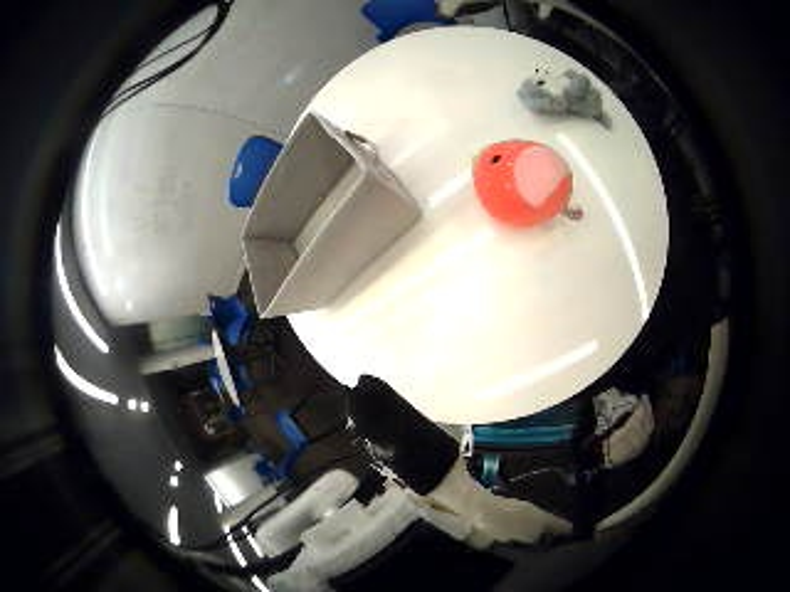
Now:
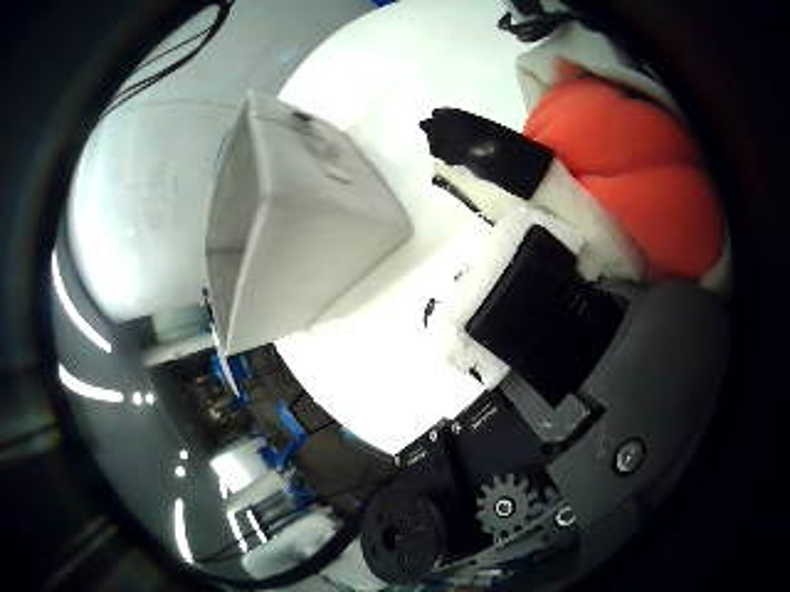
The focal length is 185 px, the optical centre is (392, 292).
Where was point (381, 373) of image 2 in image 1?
[398, 329]
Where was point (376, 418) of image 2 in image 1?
[392, 377]
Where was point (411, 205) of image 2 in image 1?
[420, 200]
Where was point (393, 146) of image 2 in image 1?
[407, 161]
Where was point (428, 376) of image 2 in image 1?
[437, 321]
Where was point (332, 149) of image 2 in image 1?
[374, 159]
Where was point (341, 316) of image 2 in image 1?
[365, 286]
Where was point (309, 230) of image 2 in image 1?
[372, 198]
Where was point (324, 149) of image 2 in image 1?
[371, 159]
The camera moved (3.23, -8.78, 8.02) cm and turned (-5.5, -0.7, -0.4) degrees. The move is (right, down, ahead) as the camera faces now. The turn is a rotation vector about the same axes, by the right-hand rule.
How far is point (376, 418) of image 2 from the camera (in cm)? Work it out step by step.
Same point in image 1: (392, 377)
Lens distortion: too large to triangulate
Estimated depth ≈ 29.3 cm
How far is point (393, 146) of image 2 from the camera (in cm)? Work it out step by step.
Same point in image 1: (407, 161)
Lens distortion: too large to triangulate
Estimated depth ≈ 20.0 cm
